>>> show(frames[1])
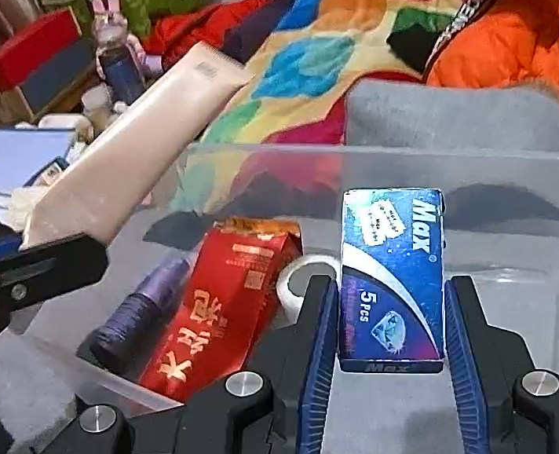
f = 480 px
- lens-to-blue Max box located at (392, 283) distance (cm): 11.8
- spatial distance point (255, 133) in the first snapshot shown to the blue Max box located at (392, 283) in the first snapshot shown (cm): 48.4
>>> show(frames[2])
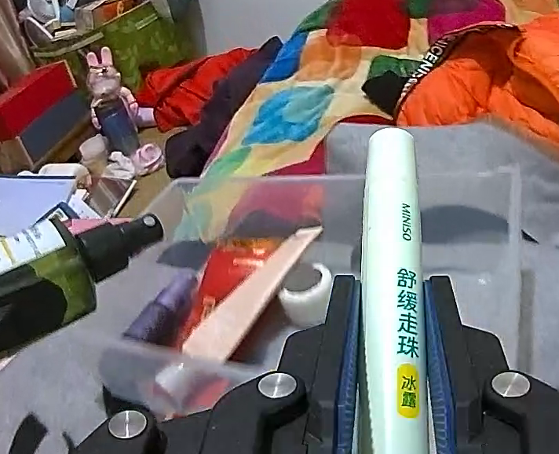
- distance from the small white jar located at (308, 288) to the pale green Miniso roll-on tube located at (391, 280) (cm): 19.4
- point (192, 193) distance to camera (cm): 37.6
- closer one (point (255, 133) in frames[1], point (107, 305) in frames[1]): point (107, 305) in frames[1]
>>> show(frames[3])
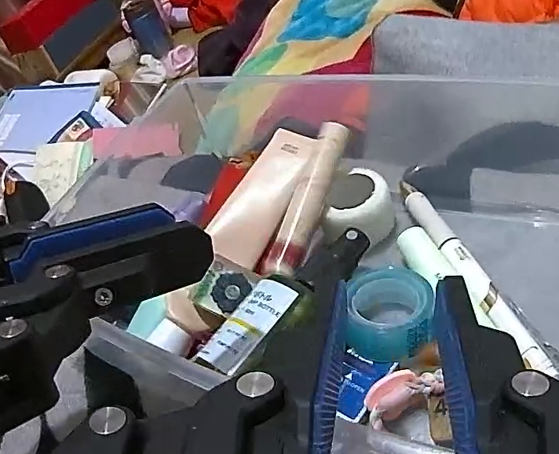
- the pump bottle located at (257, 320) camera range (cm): 18.0
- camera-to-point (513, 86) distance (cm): 18.1
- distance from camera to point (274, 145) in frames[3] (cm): 26.2
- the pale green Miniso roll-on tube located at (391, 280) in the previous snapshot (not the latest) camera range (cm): 11.2
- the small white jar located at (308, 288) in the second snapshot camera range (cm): 30.4
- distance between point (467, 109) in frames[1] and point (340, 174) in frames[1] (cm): 15.6
